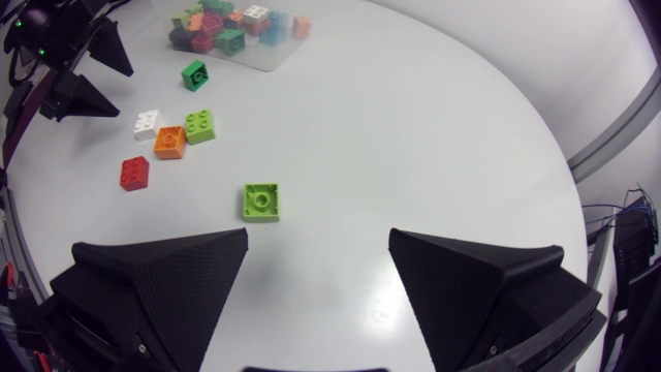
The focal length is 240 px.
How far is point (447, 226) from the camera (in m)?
0.24
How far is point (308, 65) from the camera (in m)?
0.32
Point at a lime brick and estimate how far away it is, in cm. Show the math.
Position in the image: (261, 202)
Edge pixels: (243, 202), (277, 202)
Size in pixels = 277 − 243 = 34 px
True size ≈ 3.2 cm
Depth = focal length × true size / size in pixels = 240 × 3.2 / 34 = 22.6 cm
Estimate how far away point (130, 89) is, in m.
0.27
